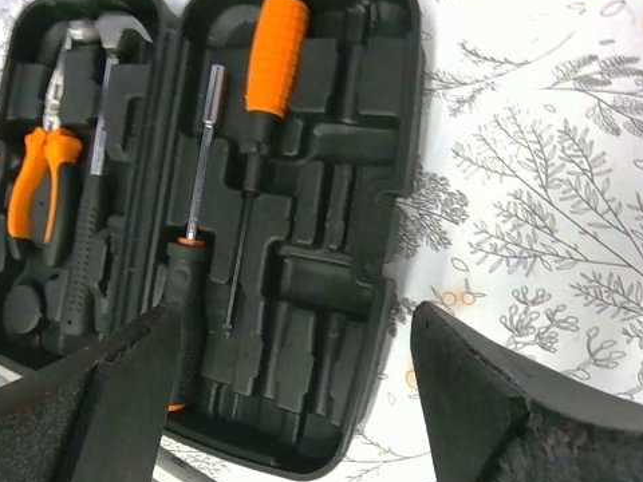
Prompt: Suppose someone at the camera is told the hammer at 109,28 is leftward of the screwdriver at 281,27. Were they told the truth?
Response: yes

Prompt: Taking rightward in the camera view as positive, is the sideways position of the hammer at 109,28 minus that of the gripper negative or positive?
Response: negative

